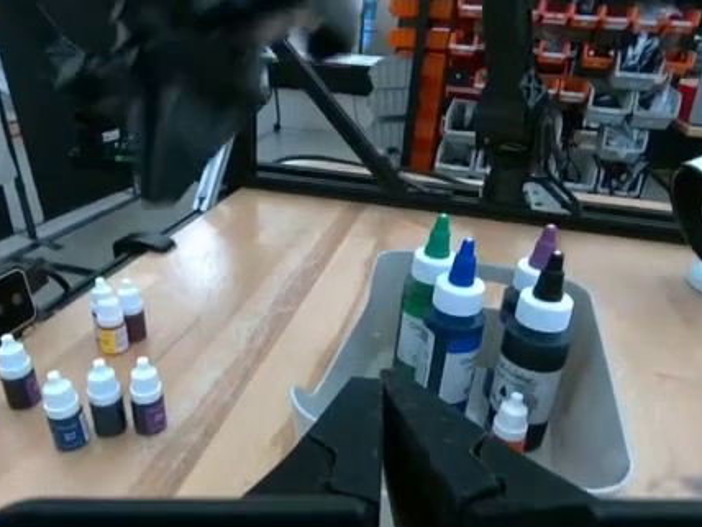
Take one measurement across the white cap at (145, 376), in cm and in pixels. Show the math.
True size ≈ 2.6 cm
Edges: (145, 357), (145, 403)
Size in the image = 403 - 357 = 46 px
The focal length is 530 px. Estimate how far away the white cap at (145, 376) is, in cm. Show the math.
Distance = focal length · true size / size in the image = 530 · 2.6 / 46 = 30.0 cm
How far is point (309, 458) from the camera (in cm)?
6.8
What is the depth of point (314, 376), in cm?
37.5
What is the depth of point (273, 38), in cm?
25.6
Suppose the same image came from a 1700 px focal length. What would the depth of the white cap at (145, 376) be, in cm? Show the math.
Distance = focal length · true size / size in the image = 1700 · 2.6 / 46 = 96.1 cm
